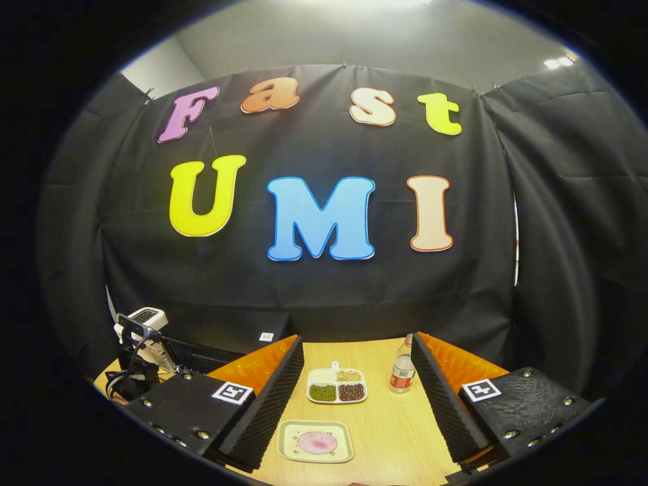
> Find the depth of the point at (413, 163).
71 cm
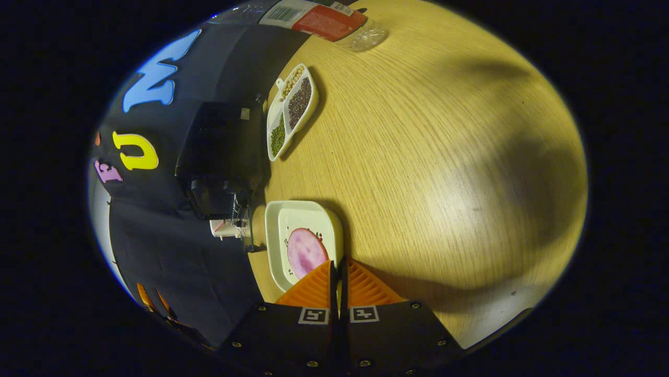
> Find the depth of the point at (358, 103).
12 cm
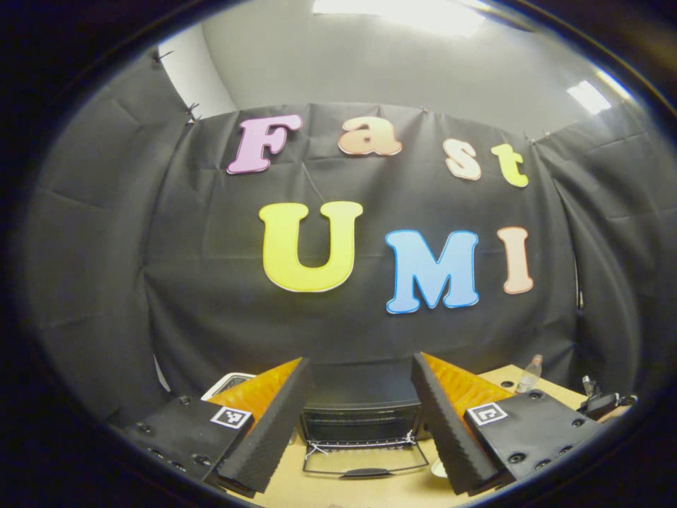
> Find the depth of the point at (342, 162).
77 cm
